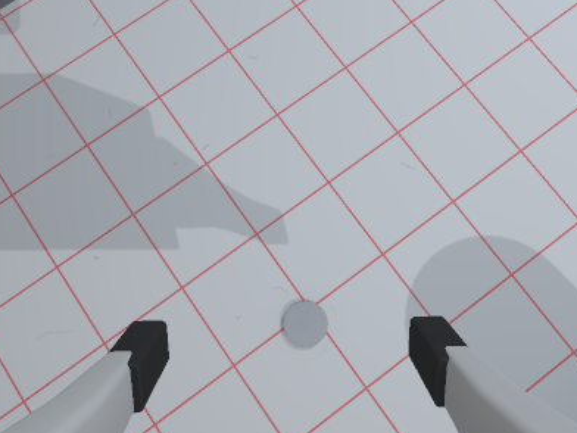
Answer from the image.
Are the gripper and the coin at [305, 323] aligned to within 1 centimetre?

No.

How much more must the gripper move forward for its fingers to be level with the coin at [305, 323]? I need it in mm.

52 millimetres along the approach axis.

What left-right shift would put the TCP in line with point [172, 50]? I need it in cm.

5.7 centimetres to the left or so.

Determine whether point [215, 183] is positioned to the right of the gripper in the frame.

No.

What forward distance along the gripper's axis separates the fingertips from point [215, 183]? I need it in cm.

Something like 7.6 centimetres.

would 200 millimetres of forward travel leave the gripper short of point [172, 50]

No.

